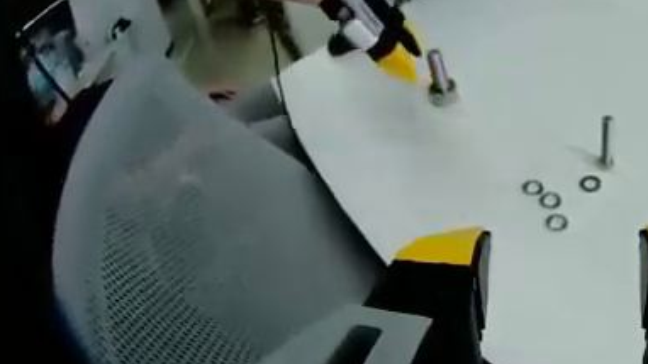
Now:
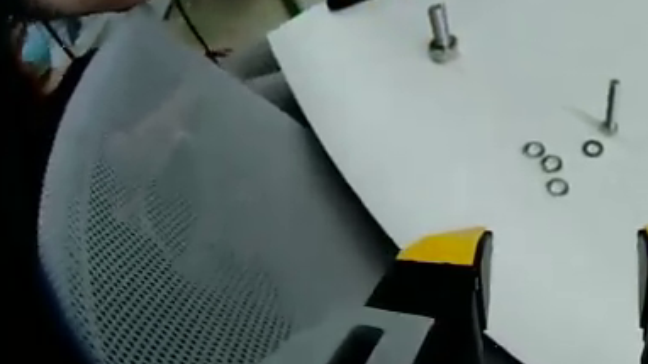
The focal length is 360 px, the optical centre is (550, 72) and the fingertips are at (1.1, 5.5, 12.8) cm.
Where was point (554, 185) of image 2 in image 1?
[553, 221]
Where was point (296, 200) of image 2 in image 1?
[302, 241]
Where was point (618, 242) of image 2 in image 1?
[618, 269]
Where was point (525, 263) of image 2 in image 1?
[526, 296]
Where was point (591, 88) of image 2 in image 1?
[585, 125]
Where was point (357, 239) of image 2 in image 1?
[363, 277]
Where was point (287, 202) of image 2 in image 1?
[293, 242]
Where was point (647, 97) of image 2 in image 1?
[642, 129]
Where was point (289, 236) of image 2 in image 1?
[297, 274]
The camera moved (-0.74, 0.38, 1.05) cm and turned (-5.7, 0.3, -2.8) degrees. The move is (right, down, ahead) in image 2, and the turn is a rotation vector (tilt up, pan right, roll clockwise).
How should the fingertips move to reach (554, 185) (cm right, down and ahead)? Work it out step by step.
Match in image 1: (553, 221)
Lens distortion: small
With the camera's turn undone = (553, 221) rotated by (5.7, -0.3, 2.8) degrees = (545, 181)
Shift in x = 545 - 554 = -9 px, too small to triangulate
Depth ≈ 27.9 cm
Right of the camera ≈ 0.3 cm
Down from the camera ≈ 9.2 cm
Offset = (right, down, depth) - fingertips = (0.3, 9.2, 27.9) - (1.1, 5.5, 12.8) = (-0.8, 3.7, 15.1) cm
If I closed now, would that point be between the fingertips? no
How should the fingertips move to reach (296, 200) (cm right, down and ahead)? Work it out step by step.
Match in image 1: (302, 241)
Lens distortion: too large to triangulate
Depth ≈ 24.3 cm
Right of the camera ≈ -22.4 cm
Down from the camera ≈ 11.4 cm
Offset = (right, down, depth) - fingertips = (-22.4, 11.4, 24.3) - (1.1, 5.5, 12.8) = (-23.5, 5.9, 11.5) cm
If I closed now, would that point be between the fingertips? no
